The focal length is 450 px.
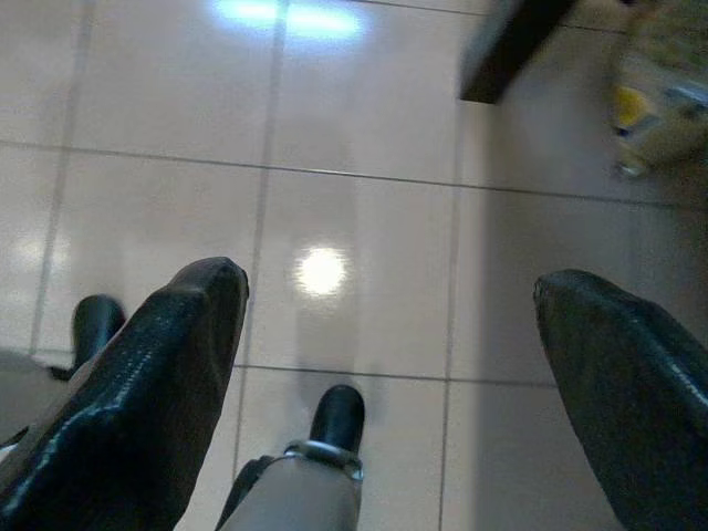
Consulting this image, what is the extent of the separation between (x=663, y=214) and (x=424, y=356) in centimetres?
48.4

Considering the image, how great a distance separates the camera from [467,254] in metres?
0.68

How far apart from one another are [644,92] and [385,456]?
663 millimetres

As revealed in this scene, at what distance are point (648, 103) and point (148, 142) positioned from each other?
0.75 meters

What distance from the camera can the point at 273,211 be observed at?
671 mm

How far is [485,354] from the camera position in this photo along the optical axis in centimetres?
66.3

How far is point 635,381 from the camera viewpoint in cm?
6.7

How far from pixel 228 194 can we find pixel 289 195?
90mm

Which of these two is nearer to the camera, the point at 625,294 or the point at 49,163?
the point at 625,294

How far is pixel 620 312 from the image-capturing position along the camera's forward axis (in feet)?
0.24

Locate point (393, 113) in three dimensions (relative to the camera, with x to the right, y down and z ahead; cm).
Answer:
(6.0, -23.2, 70.8)

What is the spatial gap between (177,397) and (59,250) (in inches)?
27.63

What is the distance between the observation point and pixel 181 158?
674 mm

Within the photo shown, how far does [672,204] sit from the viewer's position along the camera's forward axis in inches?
29.98

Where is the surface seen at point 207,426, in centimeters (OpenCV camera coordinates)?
(-2.6, 2.9, 7.9)

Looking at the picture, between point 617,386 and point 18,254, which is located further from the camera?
point 18,254

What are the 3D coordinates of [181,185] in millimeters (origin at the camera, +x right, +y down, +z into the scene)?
(-257, -112, 667)

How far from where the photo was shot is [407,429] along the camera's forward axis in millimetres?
645

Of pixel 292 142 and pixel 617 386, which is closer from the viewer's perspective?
pixel 617 386

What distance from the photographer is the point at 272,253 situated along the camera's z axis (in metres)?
0.66

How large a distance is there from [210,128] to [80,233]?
243mm
